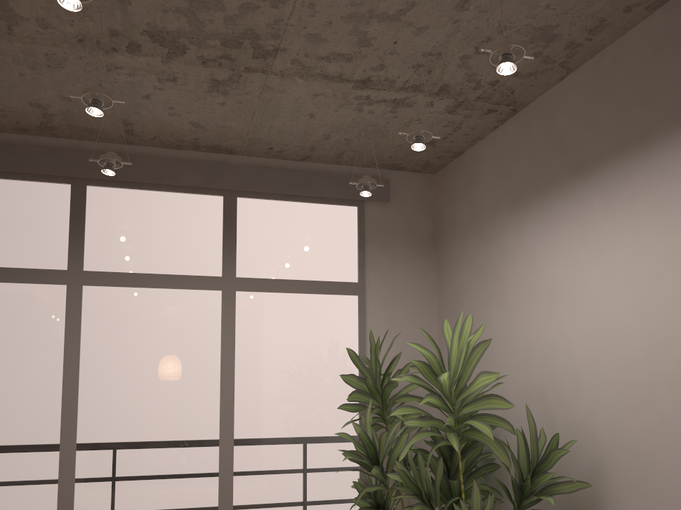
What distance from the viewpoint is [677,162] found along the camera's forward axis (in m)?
2.70

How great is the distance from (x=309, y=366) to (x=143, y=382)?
45.7 inches

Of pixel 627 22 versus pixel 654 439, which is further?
pixel 627 22

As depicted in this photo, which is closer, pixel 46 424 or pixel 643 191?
pixel 643 191

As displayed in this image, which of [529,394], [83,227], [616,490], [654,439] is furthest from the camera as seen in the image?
[83,227]

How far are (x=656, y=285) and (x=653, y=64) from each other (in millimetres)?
992

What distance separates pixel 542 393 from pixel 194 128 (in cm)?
272

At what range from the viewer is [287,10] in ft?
9.44

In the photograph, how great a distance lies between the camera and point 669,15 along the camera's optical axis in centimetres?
283

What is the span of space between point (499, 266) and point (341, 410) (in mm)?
1537

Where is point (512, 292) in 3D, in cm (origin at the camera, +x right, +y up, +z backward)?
(106, -23, -385)

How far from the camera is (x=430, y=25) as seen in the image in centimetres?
300

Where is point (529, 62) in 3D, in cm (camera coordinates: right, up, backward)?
(98, 99, -334)

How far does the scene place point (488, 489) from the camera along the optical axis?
10.5 ft

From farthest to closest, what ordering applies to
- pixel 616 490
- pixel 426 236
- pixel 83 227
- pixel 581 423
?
pixel 426 236
pixel 83 227
pixel 581 423
pixel 616 490

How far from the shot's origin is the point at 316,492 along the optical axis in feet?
14.1

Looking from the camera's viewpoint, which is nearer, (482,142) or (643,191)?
(643,191)

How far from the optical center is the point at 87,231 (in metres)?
4.20

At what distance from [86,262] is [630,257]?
3299mm

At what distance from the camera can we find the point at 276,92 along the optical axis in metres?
3.65

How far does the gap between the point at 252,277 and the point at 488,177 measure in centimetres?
178

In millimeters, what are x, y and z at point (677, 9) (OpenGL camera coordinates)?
(1444, 1044, -2784)

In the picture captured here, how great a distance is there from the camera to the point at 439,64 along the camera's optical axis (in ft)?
11.0
